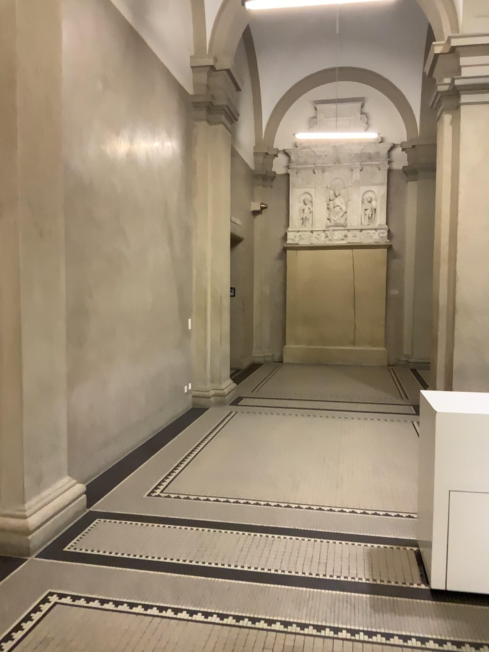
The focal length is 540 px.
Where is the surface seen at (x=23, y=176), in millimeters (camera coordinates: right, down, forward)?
(-1355, -879, 3342)

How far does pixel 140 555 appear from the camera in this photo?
3.32m

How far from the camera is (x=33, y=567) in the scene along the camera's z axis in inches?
124

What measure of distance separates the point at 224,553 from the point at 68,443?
158 centimetres

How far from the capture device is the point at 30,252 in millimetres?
3365

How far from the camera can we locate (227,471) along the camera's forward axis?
4816mm

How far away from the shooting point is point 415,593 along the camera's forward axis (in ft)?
9.58

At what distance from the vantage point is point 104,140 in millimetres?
4812

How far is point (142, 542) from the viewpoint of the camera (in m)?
3.50

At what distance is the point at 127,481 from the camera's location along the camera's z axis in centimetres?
459

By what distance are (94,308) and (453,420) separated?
2.98 metres

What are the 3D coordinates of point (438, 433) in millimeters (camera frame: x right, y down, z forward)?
(1029, 603, 2877)

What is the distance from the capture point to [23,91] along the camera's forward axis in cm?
339

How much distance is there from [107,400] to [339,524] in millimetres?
2293

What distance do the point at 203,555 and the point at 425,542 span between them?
1413 millimetres

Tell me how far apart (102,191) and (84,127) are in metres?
0.53

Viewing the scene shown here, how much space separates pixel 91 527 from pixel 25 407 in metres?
0.96

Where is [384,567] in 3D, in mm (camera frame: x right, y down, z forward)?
(830, 1465, 3201)
